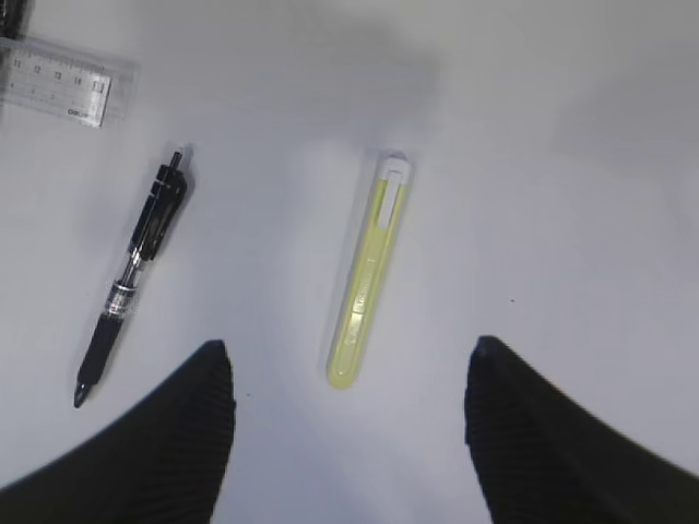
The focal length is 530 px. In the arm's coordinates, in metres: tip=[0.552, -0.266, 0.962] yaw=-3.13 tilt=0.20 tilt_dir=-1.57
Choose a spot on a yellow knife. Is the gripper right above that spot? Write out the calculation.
Yellow knife: pixel (370, 268)
Going straight down, the gripper lands at: (339, 217)
Error right in the picture ≈ 0.017 m
Error up in the picture ≈ -0.025 m
Picture right, in the arm's axes = (cos(yaw), sin(yaw)) = (cos(-3.13), sin(-3.13)) = (-1.000, -0.012)
Picture up, in the arm's axes = (-sin(yaw), cos(yaw)) = (0.012, -1.000)
Move = error right * picture right + error up * picture up = 0.017 * (-1.000, -0.012) + (-0.025) * (0.012, -1.000) = (-0.017, 0.025) m
Goal = tip + move = (0.552, -0.266) + (-0.017, 0.025) = (0.535, -0.241) m
Length of the move = sqrt((-0.017)^2 + 0.025^2) = 0.030 m
Lined up (within 0.02 m)? 0.030 >= 0.02, so no
